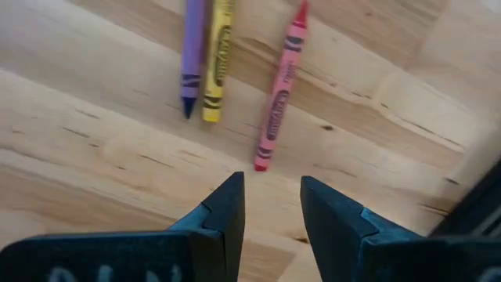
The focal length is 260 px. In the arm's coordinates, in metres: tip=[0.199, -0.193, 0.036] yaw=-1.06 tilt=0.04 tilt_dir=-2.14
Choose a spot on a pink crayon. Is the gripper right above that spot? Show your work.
Pink crayon: pixel (279, 89)
Going straight down, the gripper lands at: (271, 146)
Gap right in the picture ≈ 0.003 m
Gap up in the picture ≈ 0.033 m
Picture right, in the arm's axes = (cos(yaw), sin(yaw)) = (cos(-1.06), sin(-1.06)) = (0.489, -0.872)
Picture up, in the arm's axes = (-sin(yaw), cos(yaw)) = (0.872, 0.489)
Move = gap right * picture right + gap up * picture up = 0.003 * (0.489, -0.872) + 0.033 * (0.872, 0.489) = (0.030, 0.014) m
Goal = tip + move = (0.199, -0.193) + (0.030, 0.014) = (0.229, -0.179) m
Length of the move = sqrt(0.030^2 + 0.014^2) = 0.033 m
Lined up (within 0.02 m)? 0.033 >= 0.02, so no
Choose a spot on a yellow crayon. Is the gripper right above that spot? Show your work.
Yellow crayon: pixel (218, 58)
Going straight down, the gripper lands at: (271, 146)
Gap right in the picture ≈ -0.028 m
Gap up in the picture ≈ 0.049 m
Picture right, in the arm's axes = (cos(yaw), sin(yaw)) = (cos(-1.06), sin(-1.06)) = (0.489, -0.872)
Picture up, in the arm's axes = (-sin(yaw), cos(yaw)) = (0.872, 0.489)
Move = gap right * picture right + gap up * picture up = -0.028 * (0.489, -0.872) + 0.049 * (0.872, 0.489) = (0.029, 0.048) m
Goal = tip + move = (0.199, -0.193) + (0.029, 0.048) = (0.228, -0.145) m
Length of the move = sqrt(0.029^2 + 0.048^2) = 0.056 m
Lined up (within 0.02 m)? 0.056 >= 0.02, so no
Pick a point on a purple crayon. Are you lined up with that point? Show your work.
Purple crayon: pixel (190, 54)
Going straight down, the gripper lands at: (271, 146)
Gap right in the picture ≈ -0.041 m
Gap up in the picture ≈ 0.051 m
Picture right, in the arm's axes = (cos(yaw), sin(yaw)) = (cos(-1.06), sin(-1.06)) = (0.489, -0.872)
Picture up, in the arm's axes = (-sin(yaw), cos(yaw)) = (0.872, 0.489)
Move = gap right * picture right + gap up * picture up = -0.041 * (0.489, -0.872) + 0.051 * (0.872, 0.489) = (0.024, 0.061) m
Goal = tip + move = (0.199, -0.193) + (0.024, 0.061) = (0.223, -0.132) m
Length of the move = sqrt(0.024^2 + 0.061^2) = 0.066 m
Lined up (within 0.02 m)? 0.066 >= 0.02, so no
